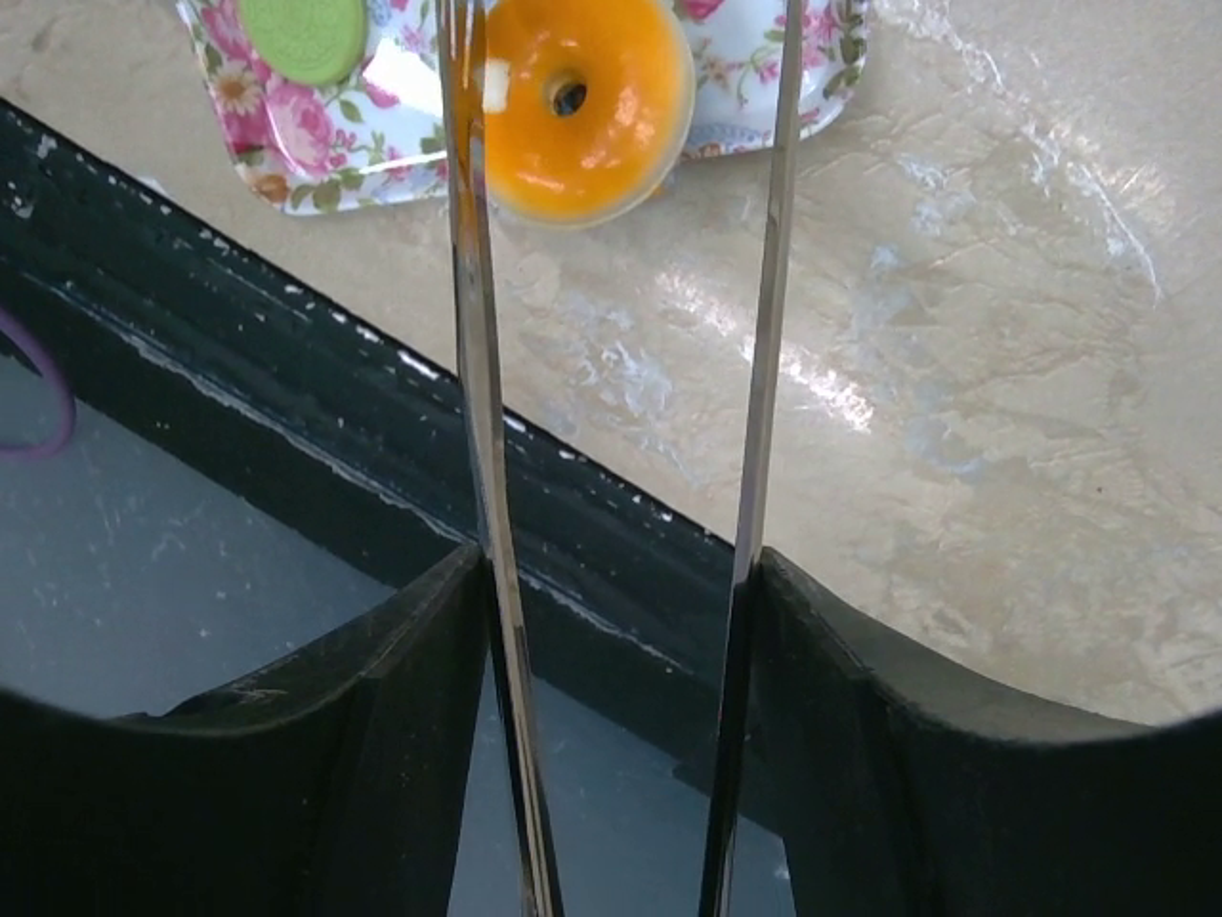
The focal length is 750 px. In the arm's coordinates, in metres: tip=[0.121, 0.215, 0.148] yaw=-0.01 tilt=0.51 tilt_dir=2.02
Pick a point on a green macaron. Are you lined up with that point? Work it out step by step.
Green macaron: at (312, 39)
Spot straight below the gripper: (714, 365)
Gap right in the picture ≈ -0.133 m
Gap up in the picture ≈ 0.106 m
Picture right, in the arm's axes = (cos(yaw), sin(yaw)) = (cos(-0.01), sin(-0.01)) = (1.000, -0.010)
Picture up, in the arm's axes = (-sin(yaw), cos(yaw)) = (0.010, 1.000)
Move = gap right × picture right + gap up × picture up = -0.133 × (1.000, -0.010) + 0.106 × (0.010, 1.000) = (-0.132, 0.107) m
Goal = tip + move = (0.121, 0.215) + (-0.132, 0.107) = (-0.011, 0.322) m
Distance to move = √((-0.132)² + 0.107²) = 0.170 m
Lined up (within 0.02 m)? 0.170 ≥ 0.02, so no
